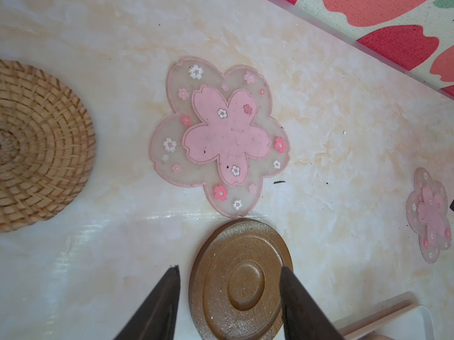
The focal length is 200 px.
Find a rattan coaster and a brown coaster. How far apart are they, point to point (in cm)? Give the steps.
Rattan coaster: pixel (19, 134), depth ≈ 13.8 cm
Brown coaster: pixel (243, 257), depth ≈ 19.6 cm
Difference in the image plane ≈ 18.8 cm
Depth difference = 19.6 − 13.8 = 5.8 cm
Distance = √(difference in the image plane² + depth difference²) = √(18.8² + 5.8²) = 19.7 cm
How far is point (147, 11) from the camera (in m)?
0.190
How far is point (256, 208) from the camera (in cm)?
21.6
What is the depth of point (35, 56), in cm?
15.0
